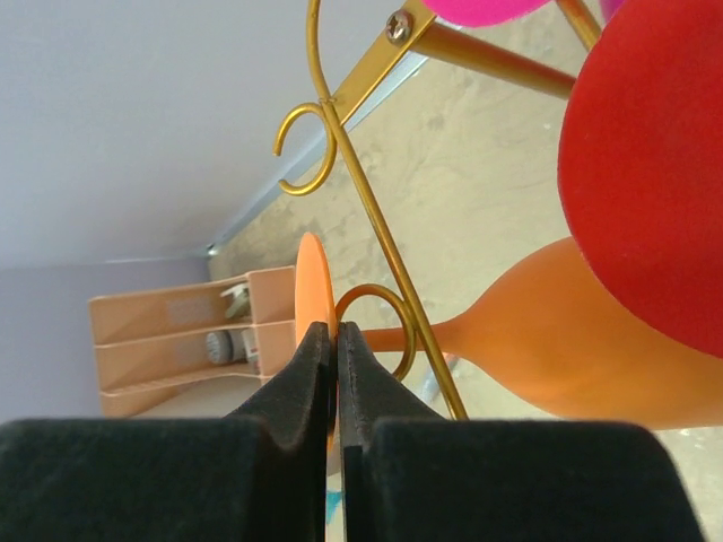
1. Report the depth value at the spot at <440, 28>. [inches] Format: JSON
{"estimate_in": 5.9}
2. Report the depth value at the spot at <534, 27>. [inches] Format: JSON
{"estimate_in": 18.3}
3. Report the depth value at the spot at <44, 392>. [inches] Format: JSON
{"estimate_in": 33.9}
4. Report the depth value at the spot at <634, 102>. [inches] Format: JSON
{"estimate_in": 3.8}
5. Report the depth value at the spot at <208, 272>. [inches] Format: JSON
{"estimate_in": 43.9}
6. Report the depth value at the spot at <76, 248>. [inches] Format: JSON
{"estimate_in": 34.7}
